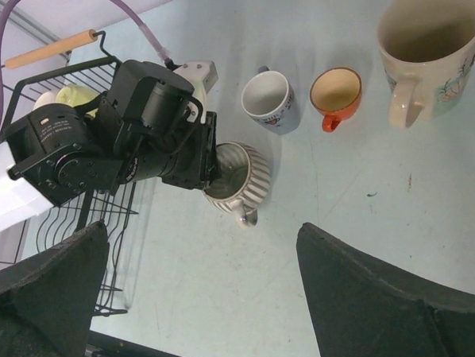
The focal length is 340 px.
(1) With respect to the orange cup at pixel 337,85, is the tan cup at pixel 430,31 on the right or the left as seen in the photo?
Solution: right
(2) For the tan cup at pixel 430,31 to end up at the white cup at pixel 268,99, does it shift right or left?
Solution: left
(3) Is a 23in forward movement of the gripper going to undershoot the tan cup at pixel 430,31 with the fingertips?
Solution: no
